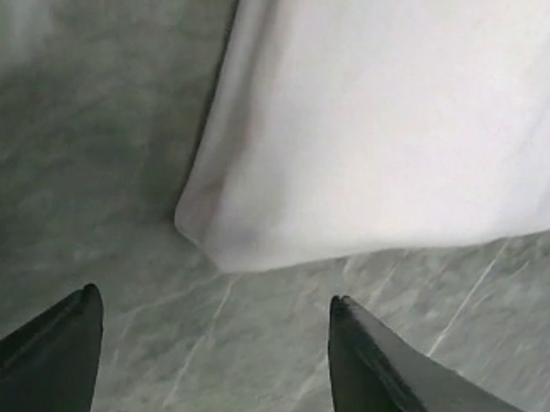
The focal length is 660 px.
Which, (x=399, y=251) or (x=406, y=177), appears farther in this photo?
(x=399, y=251)

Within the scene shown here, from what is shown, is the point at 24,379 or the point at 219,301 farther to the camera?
the point at 219,301

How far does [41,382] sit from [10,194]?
53 mm

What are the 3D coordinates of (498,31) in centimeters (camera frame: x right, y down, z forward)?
(6.6, -5.1, 19.9)

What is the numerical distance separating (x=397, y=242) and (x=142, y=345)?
0.291ft

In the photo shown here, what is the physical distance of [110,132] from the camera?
0.149 m

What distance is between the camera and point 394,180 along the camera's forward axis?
0.199m

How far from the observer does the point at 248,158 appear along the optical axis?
0.550 feet

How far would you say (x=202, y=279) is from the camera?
0.631ft

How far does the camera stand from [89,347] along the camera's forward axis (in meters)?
0.134

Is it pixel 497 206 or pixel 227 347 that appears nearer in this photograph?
pixel 227 347

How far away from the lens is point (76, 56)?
13.6cm

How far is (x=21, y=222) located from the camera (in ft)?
0.473

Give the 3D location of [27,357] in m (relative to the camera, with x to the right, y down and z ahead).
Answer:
(-0.038, 0.023, 0.098)

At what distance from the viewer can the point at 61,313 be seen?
12.1cm

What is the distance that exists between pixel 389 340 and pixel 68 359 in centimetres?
5.7

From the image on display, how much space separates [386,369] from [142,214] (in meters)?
0.087

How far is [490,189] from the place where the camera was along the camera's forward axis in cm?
23.7

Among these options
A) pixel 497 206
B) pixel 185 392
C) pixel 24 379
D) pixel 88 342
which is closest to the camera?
pixel 24 379

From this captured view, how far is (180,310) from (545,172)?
0.519ft

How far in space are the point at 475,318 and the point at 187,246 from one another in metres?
0.207

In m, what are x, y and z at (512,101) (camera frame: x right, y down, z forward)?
(0.078, -0.034, 0.222)

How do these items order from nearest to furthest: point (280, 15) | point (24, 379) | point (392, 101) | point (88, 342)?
point (24, 379) → point (88, 342) → point (280, 15) → point (392, 101)
